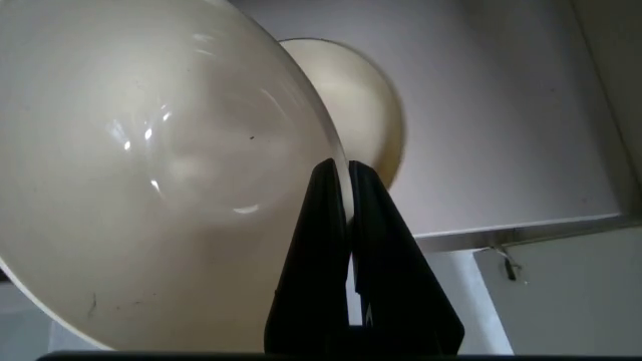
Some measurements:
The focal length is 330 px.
> Checking: how far is the spot at pixel <524, 70> from my camera right now?
[A] 21.7 cm
[B] 41.0 cm
[A]
> Find the distance between the spot at pixel <385, 147> and the camera.
[A] 22.5 cm
[B] 35.6 cm
[A]
> I'm trying to figure out how much farther back the spot at pixel <431, 104> is than the spot at pixel <93, 45>. Any idea?
[A] 14.5 cm
[B] 7.7 cm
[B]
> The spot at pixel <216, 289> is less than 38 cm from camera, true?
[A] Yes
[B] No
[A]
> Kindly provide the distance between the spot at pixel <216, 289> and the spot at pixel <191, 206>.
[A] 5.1 cm
[B] 2.4 cm
[A]
> need distance the spot at pixel <93, 45> to the spot at pixel <431, 104>
[A] 31.2 cm
[B] 19.7 cm
[B]
> In this picture, how far from the camera is the spot at pixel <191, 206>?
[A] 19.2 cm
[B] 30.6 cm
[A]
